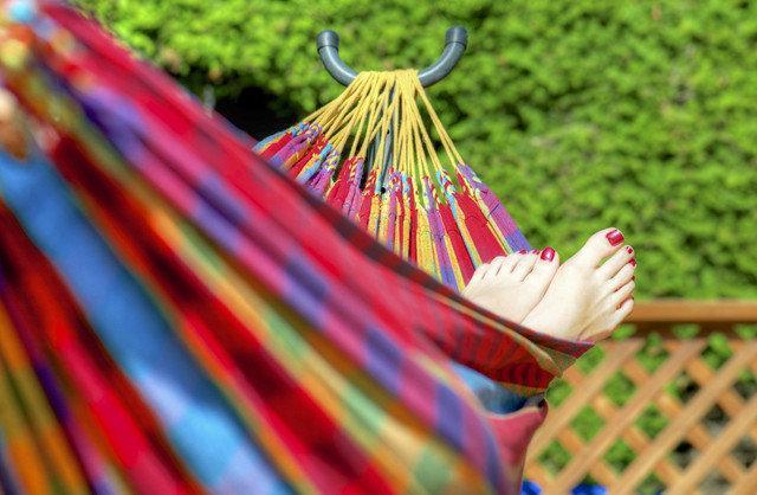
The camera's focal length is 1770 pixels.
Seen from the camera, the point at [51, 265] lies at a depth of 1.67 metres.
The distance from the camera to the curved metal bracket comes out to 2.63 metres.
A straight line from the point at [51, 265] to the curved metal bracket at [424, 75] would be 1.07 metres long.
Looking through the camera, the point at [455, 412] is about 1.71 metres away.
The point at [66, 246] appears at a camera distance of 1.66 metres.
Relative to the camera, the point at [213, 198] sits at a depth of 1.68 metres.
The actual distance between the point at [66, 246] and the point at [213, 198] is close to 0.14 metres.
